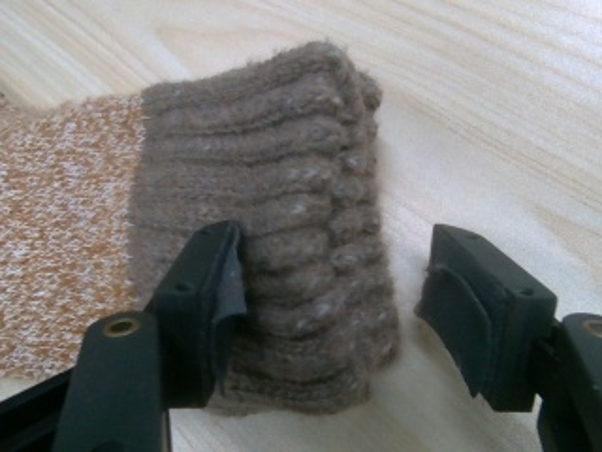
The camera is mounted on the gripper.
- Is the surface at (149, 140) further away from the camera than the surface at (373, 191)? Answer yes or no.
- Yes
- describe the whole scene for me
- A knitted item, probably a sock or similar, lies on a pale wood-grain surface. One part is a speckled orange-brown and white knit, and the end is a thick ribbed band. Two black gripper fingers reach in from the bottom, the left one overlapping the knit and the right one over bare surface.
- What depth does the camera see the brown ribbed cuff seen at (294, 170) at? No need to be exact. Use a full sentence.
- The brown ribbed cuff seen at (294, 170) lies at roughly 9cm from the camera.
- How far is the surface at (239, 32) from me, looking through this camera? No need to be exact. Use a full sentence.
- Relative to the camera, the surface at (239, 32) sits at a depth of 16cm.
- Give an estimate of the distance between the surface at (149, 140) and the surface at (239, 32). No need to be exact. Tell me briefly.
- Straight-line distance, the surface at (149, 140) to the surface at (239, 32): 6cm.
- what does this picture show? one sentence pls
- A close-up of a robot gripper's black fingers at the ribbed end of a knitted item on a light wood-grain surface.
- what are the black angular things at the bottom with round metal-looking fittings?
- the gripper's fingers
